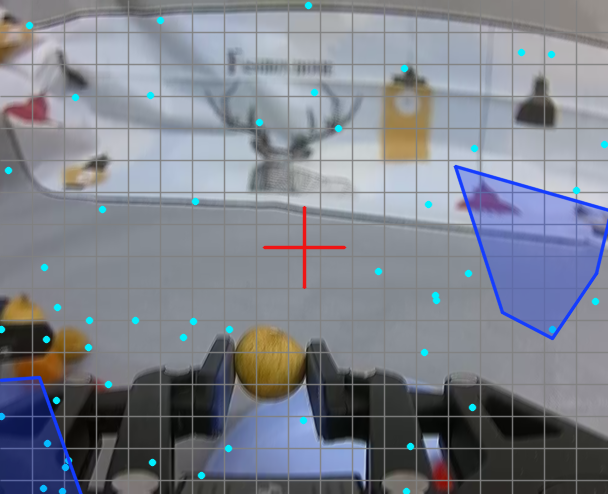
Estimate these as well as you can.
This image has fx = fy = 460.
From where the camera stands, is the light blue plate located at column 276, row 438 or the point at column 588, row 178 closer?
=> The light blue plate located at column 276, row 438 is the nearer one.
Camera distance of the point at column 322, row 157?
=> That's 55.9 centimeters.
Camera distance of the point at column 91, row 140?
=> It's about 56.0 centimeters away.
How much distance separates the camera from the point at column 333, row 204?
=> Roughly 49.1 centimeters.
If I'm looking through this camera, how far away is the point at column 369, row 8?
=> 48.6 centimeters from the camera.
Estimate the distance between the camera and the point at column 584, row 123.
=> 49.8 centimeters or so.
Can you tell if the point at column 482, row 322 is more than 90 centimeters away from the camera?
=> No
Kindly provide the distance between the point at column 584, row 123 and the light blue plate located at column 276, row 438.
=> Around 52.2 centimeters, point to point.
